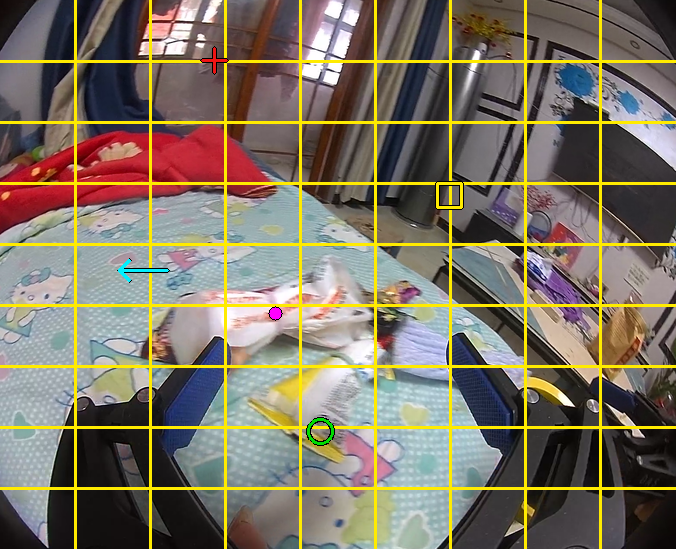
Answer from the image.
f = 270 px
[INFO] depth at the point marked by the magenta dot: 181 millimeters.
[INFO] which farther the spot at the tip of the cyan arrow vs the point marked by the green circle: The spot at the tip of the cyan arrow.
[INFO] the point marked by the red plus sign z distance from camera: 1099 millimeters.
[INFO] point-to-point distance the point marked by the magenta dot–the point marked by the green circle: 88 millimeters.
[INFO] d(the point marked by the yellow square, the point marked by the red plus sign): 2317 millimeters.
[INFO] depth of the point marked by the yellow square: 2382 millimeters.
